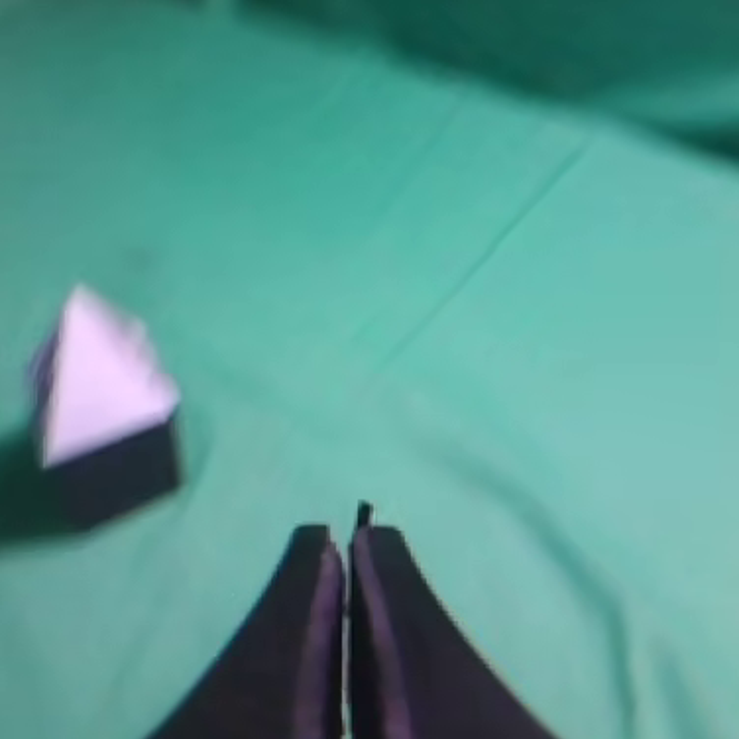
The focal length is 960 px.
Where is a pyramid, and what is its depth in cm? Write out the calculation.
Position in the image: (103, 396)
Edge pixels: (36, 411), (177, 396)
Size in the image = √((177 − 36)² + (411 − 396)²) = 142 px
Real size ≈ 6.3 cm
Distance = focal length × real size ÷ size in the image = 960 × 6.3 ÷ 142 = 42.6 cm
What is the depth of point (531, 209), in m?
0.677
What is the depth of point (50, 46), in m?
0.904
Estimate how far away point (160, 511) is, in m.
0.481
